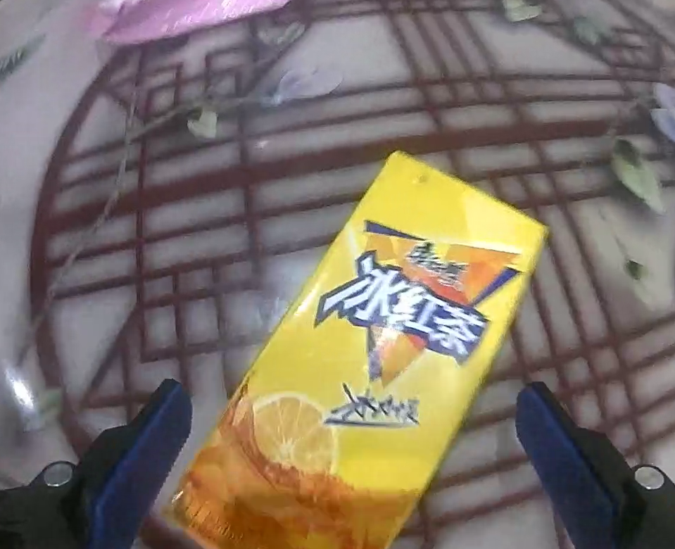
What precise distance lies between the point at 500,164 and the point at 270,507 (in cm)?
16.0

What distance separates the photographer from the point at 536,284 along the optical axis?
0.156 m

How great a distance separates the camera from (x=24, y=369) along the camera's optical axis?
5.91 inches

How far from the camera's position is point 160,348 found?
153mm

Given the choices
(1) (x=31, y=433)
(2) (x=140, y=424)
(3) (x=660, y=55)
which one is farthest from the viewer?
(3) (x=660, y=55)

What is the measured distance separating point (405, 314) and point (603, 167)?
140 mm

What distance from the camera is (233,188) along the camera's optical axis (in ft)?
0.579

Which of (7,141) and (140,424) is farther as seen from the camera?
(7,141)

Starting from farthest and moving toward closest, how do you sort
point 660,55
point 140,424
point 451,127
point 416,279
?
point 660,55 → point 451,127 → point 416,279 → point 140,424

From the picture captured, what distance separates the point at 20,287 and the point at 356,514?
17.6 centimetres

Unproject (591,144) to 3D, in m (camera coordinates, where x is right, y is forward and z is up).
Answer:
(0.125, 0.181, 0.064)

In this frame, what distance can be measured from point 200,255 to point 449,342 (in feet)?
0.337

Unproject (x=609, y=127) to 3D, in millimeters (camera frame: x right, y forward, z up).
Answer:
(142, 185, 77)

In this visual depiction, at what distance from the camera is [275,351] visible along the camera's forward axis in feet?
0.374

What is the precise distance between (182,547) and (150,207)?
0.138 metres

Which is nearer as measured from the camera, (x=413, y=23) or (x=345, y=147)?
(x=345, y=147)

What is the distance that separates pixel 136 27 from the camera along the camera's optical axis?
19.9cm

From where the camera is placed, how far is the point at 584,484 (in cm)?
7.1

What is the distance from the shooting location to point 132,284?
0.533ft

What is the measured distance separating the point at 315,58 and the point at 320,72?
0.039 ft

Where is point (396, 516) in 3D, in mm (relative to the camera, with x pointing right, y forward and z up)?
(15, 97, -61)

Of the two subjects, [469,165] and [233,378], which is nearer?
[233,378]

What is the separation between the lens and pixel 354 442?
105 mm
